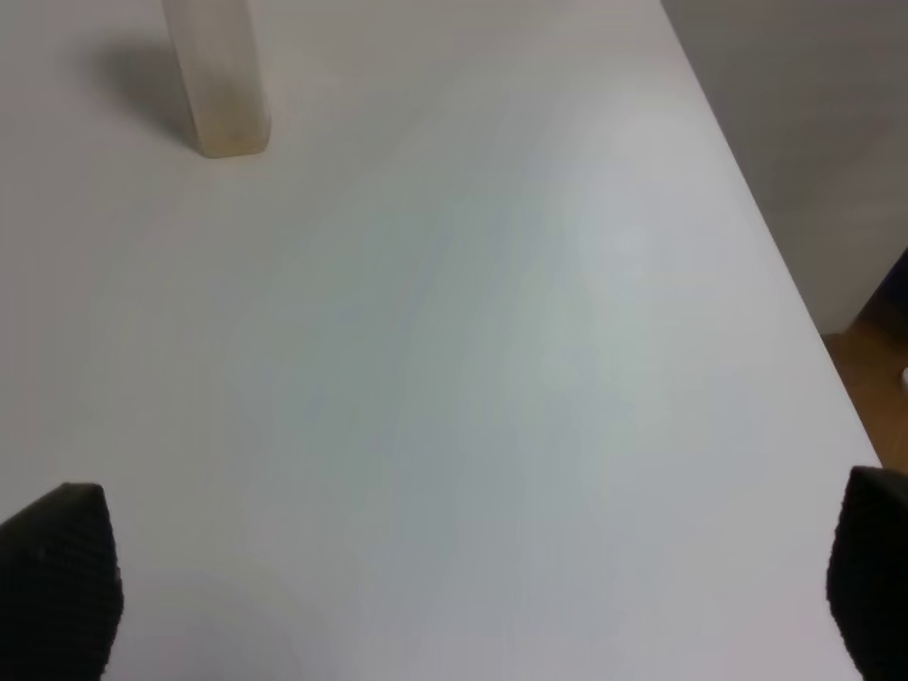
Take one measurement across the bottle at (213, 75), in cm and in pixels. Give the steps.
True size ~ 4.0 cm
Opposite edges: (183, 81), (258, 67)
Apparent size = sqrt((258 - 183)**2 + (81 - 67)**2) = 76 px
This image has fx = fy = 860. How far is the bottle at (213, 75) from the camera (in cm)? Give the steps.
Distance = focal length * true size / apparent size = 860 * 4.0 / 76 = 45.3 cm
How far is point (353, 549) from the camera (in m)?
0.345
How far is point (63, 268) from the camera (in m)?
0.430
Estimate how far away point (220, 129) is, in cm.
48.8
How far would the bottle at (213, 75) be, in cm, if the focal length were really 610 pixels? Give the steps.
Distance = focal length * true size / apparent size = 610 * 4.0 / 76 = 32.1 cm
